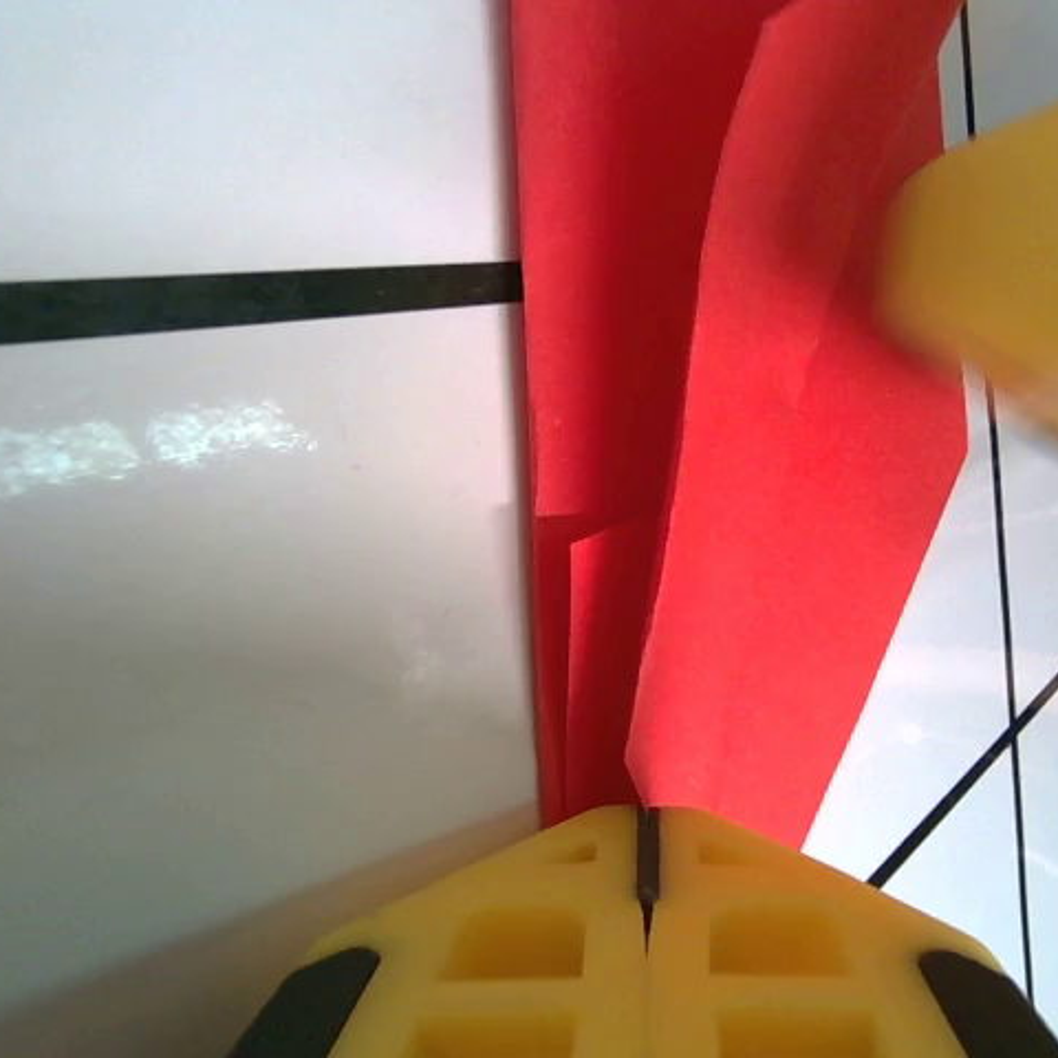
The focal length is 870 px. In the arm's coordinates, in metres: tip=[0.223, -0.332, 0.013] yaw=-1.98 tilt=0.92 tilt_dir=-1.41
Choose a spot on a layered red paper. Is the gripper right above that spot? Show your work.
Layered red paper: pixel (772, 397)
Where the gripper would land: (602, 836)
Gap right in the image ≈ 0.023 m
Gap up in the image ≈ 0.052 m
Image right, in the arm's axes = (cos(yaw), sin(yaw)) = (cos(-1.98), sin(-1.98)) = (-0.398, -0.917)
Image up, in the arm's axes = (-sin(yaw), cos(yaw)) = (0.917, -0.398)
Move = gap right × image right + gap up × image up = 0.023 × (-0.398, -0.917) + 0.052 × (0.917, -0.398) = (0.039, -0.042) m
New position = tip + move = (0.223, -0.332) + (0.039, -0.042) = (0.262, -0.374) m
Length of the move = √(0.039² + (-0.042)²) = 0.057 m
Lined up (within 0.02 m)? 0.057 ≥ 0.02, so no
